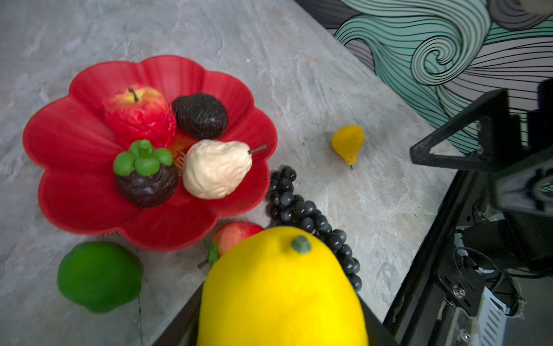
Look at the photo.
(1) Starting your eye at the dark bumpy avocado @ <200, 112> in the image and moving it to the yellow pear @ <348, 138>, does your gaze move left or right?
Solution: right
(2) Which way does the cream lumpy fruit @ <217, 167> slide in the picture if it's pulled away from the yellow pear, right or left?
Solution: left
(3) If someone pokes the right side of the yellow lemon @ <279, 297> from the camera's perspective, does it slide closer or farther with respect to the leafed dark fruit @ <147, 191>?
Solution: closer
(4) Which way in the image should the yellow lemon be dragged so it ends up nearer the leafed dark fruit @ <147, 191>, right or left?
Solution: left
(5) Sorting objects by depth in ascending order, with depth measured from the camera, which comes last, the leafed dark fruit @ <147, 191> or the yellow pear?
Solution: the yellow pear
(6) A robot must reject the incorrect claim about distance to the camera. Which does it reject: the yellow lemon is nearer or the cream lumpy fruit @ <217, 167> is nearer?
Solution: the cream lumpy fruit is nearer
